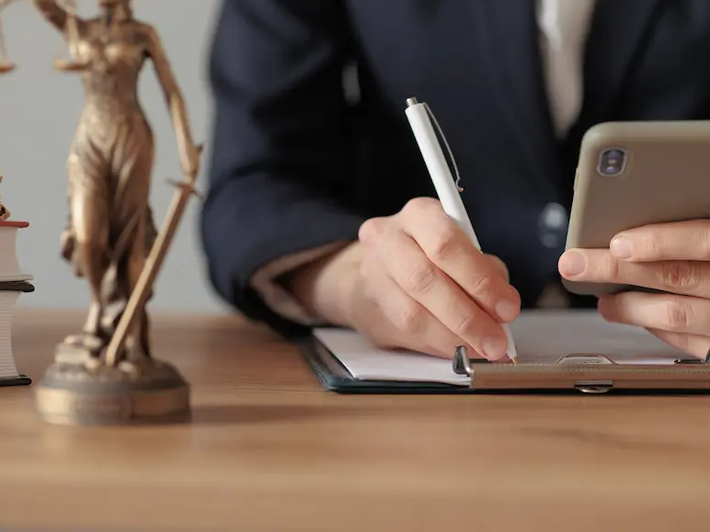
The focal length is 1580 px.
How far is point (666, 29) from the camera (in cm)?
93.2
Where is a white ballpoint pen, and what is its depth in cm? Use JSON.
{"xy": [444, 181], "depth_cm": 71.1}
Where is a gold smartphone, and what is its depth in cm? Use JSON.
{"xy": [656, 180], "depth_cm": 68.5}
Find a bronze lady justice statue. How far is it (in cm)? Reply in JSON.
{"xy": [108, 181], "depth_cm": 58.0}
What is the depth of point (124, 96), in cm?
58.3
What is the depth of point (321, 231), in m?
0.826
